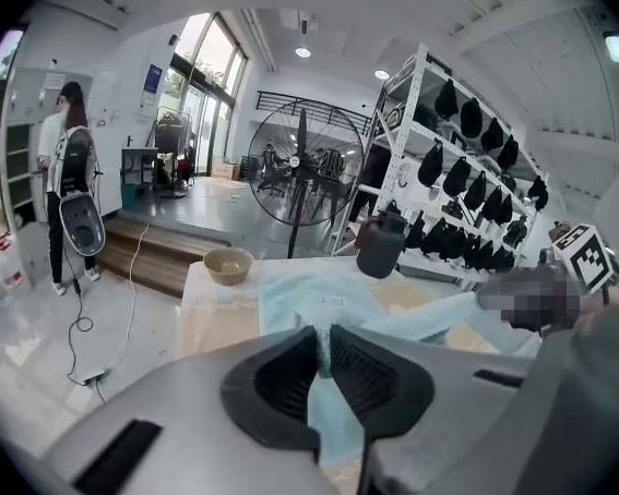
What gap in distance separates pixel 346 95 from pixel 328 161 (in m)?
4.677

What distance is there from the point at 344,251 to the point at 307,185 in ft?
2.248

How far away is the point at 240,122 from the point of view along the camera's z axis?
15.081 ft

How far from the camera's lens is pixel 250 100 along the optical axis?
14.720 feet

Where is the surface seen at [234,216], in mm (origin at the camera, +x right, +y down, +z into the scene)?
(-990, -405, 2054)

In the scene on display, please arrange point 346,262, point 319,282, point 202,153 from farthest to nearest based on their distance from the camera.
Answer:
point 202,153, point 346,262, point 319,282

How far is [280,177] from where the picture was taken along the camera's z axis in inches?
40.59

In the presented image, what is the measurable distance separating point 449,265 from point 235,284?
149.1 cm

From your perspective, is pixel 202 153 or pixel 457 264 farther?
pixel 202 153

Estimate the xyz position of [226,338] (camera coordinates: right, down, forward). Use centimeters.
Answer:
(-14.3, 15.6, 24.8)

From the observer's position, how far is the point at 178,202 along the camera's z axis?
6.877 ft

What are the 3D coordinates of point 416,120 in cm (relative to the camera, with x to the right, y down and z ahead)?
(65.7, -79.7, 75.0)

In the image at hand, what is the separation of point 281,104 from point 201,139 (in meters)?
3.306

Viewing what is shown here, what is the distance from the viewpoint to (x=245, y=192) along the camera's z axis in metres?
3.407

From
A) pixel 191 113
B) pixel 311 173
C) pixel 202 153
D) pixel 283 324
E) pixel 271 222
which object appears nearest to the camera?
pixel 283 324

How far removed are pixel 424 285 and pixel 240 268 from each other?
2.115 meters

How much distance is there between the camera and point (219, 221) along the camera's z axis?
1801mm

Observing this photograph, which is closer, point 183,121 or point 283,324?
point 283,324

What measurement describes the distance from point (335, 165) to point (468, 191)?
1.710 m

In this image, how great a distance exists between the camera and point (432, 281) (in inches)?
72.92

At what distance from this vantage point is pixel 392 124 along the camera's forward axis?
865mm

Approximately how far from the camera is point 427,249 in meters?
0.977

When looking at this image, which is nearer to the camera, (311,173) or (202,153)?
(311,173)
